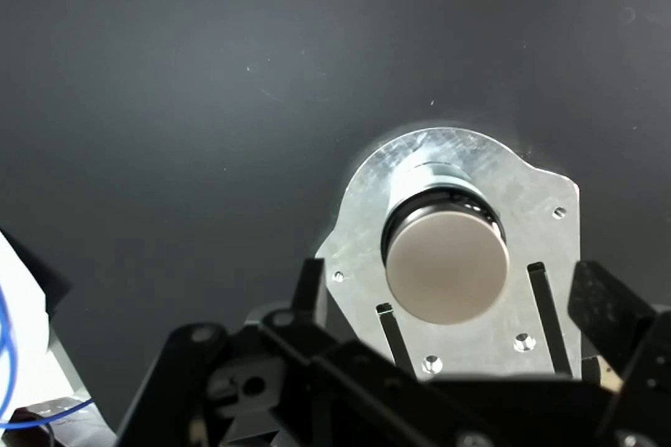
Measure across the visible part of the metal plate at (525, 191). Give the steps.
Physical span ~ 18.4 cm
Edges: (317, 253), (579, 251)
Apparent span = sqrt((579 - 317)**2 + (253 - 251)**2) = 262 px
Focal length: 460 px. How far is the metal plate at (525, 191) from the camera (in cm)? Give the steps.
Distance from the camera = focal length * physical span / apparent span = 460 * 18.4 / 262 = 32.3 cm
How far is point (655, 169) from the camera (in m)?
0.31
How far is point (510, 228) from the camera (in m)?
0.31
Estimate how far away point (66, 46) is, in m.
0.33
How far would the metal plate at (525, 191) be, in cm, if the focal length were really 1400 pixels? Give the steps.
Distance from the camera = focal length * physical span / apparent span = 1400 * 18.4 / 262 = 98.3 cm
